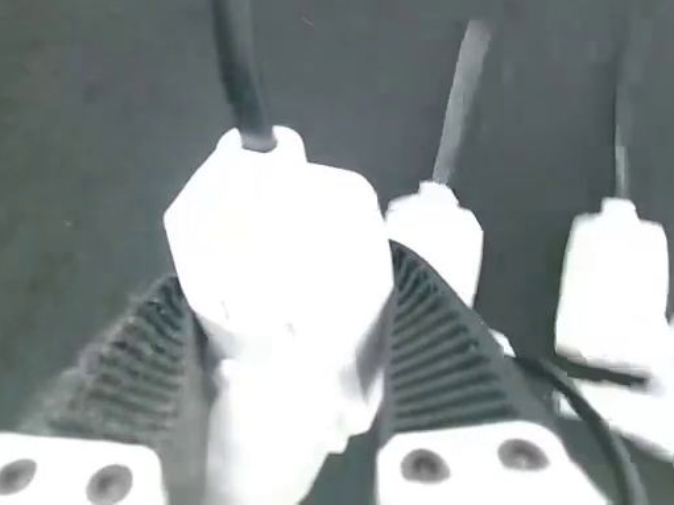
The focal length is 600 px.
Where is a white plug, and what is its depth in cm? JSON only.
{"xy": [611, 323], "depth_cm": 20.6}
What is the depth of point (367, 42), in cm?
22.6
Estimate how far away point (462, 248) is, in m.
0.20
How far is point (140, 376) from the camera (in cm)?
9.0
